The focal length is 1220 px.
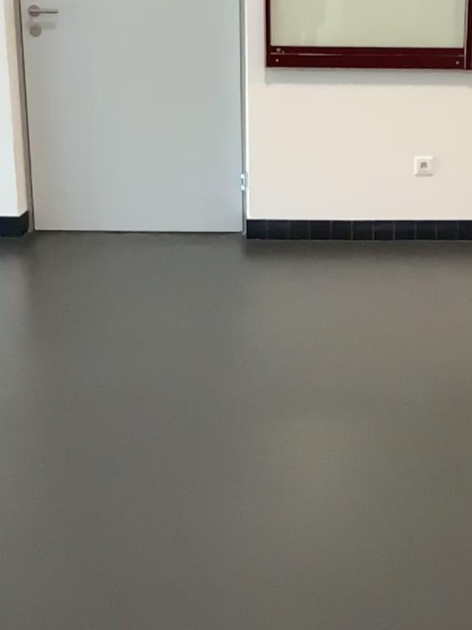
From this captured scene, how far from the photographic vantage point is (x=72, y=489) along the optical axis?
321cm

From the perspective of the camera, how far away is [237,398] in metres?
3.80

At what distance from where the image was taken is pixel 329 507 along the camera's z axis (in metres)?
3.09

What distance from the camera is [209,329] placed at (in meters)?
4.40

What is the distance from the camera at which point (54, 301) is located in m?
4.72

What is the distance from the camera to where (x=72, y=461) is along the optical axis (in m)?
3.37
